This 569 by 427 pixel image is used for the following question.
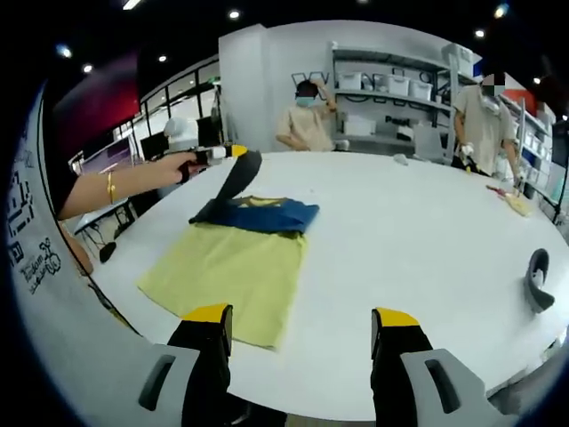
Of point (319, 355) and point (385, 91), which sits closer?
point (319, 355)

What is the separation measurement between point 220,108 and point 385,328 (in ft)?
9.777

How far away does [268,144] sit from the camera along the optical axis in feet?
8.557

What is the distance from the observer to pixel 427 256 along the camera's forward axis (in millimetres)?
336

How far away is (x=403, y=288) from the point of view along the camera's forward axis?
0.929 feet

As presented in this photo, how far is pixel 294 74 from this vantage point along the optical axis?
2147 mm

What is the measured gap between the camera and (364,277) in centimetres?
32.1

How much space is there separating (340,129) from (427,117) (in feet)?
4.753

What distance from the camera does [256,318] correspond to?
0.266m

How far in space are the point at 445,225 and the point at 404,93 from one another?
2080 mm

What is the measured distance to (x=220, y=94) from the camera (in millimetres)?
2181

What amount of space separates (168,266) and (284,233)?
30.0 cm

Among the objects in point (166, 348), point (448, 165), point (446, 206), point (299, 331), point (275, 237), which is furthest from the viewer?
point (448, 165)

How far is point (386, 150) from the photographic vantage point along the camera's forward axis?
2.174 metres

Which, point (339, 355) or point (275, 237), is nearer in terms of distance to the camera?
point (339, 355)

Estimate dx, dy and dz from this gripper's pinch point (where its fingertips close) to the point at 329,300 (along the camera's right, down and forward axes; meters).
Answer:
(0.047, 0.075, 0.162)

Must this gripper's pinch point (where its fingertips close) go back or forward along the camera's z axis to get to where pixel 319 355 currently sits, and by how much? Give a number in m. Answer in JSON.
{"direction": "forward", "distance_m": 0.084}

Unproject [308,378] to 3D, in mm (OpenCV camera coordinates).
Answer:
(18, 206, 183)

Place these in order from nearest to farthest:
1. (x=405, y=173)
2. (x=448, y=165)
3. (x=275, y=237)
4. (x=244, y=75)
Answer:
(x=275, y=237), (x=405, y=173), (x=448, y=165), (x=244, y=75)

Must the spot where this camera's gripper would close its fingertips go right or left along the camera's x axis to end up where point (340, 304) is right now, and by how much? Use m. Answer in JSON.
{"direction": "right", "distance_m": 0.065}

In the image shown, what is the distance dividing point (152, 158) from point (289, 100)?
7.427 ft

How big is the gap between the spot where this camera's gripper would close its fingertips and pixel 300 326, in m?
0.164

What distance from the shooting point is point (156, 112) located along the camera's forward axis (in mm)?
3104

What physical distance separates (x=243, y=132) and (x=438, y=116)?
3022 mm

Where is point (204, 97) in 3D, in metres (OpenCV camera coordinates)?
(-1.830, -2.549, 2.914)

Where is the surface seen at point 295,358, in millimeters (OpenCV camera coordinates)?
(2, 189, 209)
